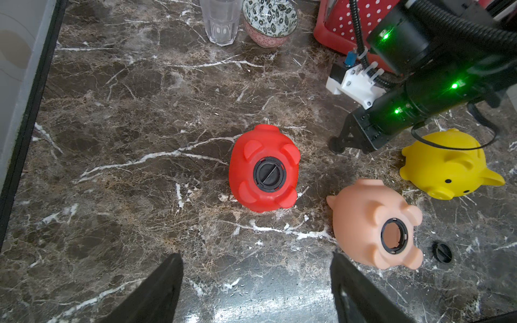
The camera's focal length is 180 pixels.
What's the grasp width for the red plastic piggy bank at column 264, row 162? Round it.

roughly 9cm

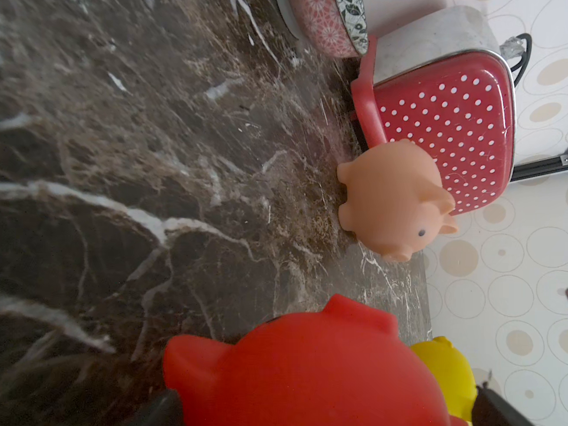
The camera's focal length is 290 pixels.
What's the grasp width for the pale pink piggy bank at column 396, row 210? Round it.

roughly 11cm

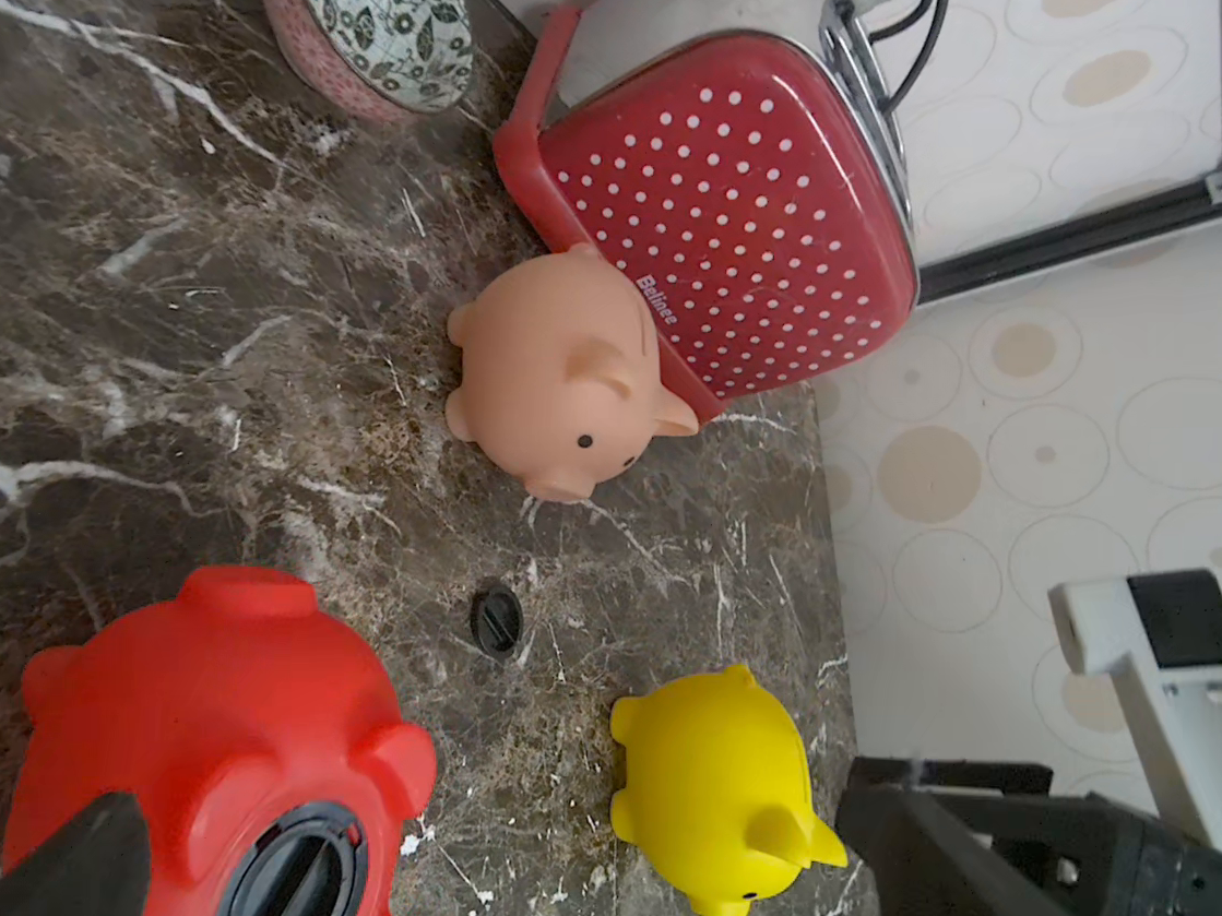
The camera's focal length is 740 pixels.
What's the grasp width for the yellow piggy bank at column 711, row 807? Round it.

roughly 12cm

